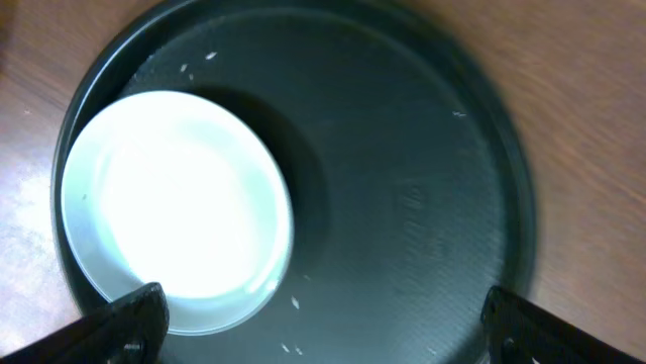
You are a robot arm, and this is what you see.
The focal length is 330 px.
side-to-side offset of the shallow black tray at (x=366, y=101) from fingertips
Give it in centimeters. Tell me briefly. Answer: 3.2 cm right.
How much approach distance remains between the fingertips and the shallow black tray at (x=366, y=101) (centimeters)? Tell me briefly. Answer: 16.1 cm forward.
